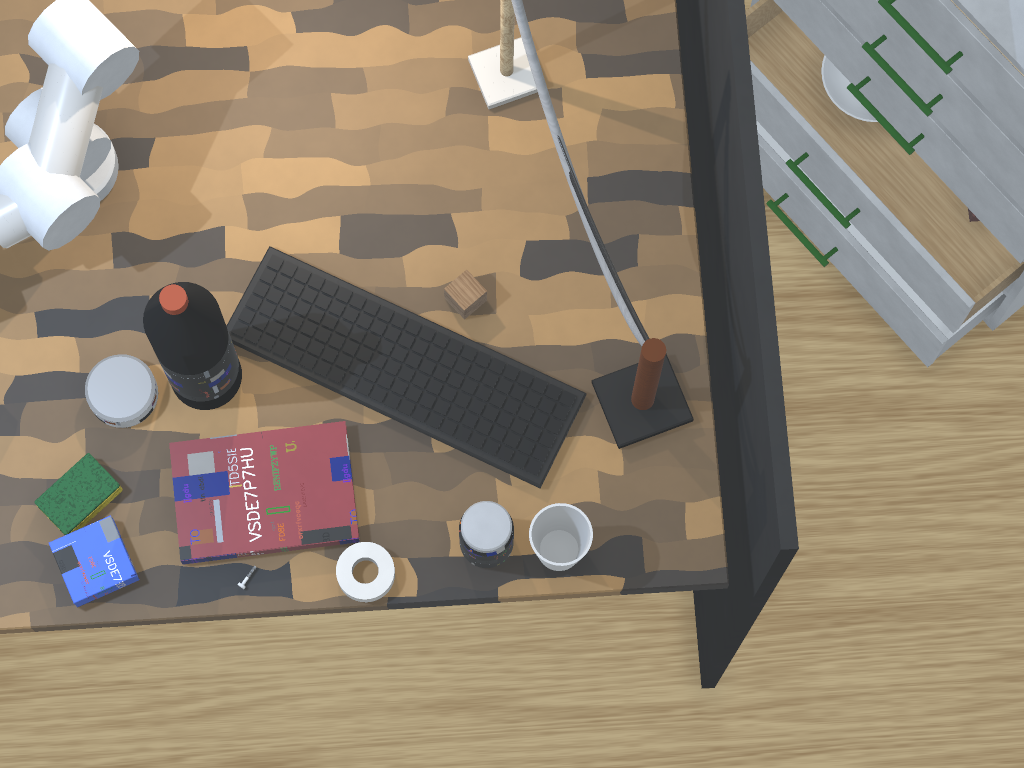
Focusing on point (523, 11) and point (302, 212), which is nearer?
point (523, 11)

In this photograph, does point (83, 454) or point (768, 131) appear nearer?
point (83, 454)

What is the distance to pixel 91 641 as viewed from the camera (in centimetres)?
360.4

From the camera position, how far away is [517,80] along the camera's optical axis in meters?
2.99

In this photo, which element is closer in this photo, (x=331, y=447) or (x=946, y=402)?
(x=331, y=447)

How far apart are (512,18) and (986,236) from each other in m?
1.09

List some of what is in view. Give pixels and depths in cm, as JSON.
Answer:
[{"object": "cup", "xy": [560, 536], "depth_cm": 283.8}, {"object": "block", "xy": [465, 294], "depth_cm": 288.5}]

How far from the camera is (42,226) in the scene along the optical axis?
2.70 m

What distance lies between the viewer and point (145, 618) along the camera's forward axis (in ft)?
9.22

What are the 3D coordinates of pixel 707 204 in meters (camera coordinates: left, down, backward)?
(-0.257, -0.236, -3.111)

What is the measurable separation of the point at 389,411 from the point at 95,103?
507 mm

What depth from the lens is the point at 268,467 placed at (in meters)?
2.84

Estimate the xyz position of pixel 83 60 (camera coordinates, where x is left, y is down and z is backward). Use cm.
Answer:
(48.7, -36.7, -268.6)

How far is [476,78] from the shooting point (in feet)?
9.82

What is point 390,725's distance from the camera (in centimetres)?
357.3

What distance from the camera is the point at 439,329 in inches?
114.06

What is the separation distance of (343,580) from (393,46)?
69.7 cm

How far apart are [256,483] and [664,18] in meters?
0.80
